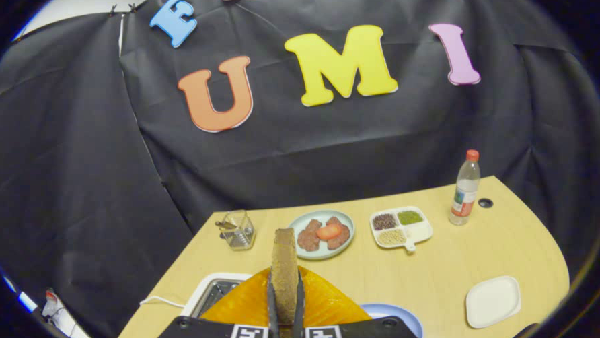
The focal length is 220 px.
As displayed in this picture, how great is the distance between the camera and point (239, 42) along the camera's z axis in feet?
2.194

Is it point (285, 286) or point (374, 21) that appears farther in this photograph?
point (374, 21)

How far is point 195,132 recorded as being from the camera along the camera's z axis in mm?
819

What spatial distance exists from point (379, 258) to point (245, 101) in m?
0.740

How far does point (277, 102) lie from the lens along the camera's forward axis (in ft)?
2.498

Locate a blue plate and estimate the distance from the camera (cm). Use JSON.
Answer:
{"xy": [396, 311], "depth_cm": 27.9}

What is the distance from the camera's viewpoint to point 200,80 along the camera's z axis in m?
0.737

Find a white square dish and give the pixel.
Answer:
(492, 300)

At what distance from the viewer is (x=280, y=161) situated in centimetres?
83.7

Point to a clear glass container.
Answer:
(237,229)

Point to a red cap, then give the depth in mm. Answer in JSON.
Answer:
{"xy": [473, 155], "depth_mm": 386}

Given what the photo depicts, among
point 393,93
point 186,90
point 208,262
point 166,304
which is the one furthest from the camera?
point 186,90

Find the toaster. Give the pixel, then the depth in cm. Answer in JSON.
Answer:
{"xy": [212, 293], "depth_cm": 28.4}

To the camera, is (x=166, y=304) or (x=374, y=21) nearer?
(x=166, y=304)

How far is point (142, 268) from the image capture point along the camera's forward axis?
0.676 m

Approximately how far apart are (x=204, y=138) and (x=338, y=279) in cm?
76.2

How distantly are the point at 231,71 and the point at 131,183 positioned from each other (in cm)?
69.7

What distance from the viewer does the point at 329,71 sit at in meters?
0.692

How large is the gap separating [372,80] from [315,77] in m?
0.202

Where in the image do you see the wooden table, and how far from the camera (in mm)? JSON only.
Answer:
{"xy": [457, 263], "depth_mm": 353}

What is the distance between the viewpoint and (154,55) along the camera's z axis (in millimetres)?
679

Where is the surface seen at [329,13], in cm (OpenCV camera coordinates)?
(11.3, -64.3, 57.5)

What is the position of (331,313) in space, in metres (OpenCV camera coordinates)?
(0.016, 0.079, 0.080)
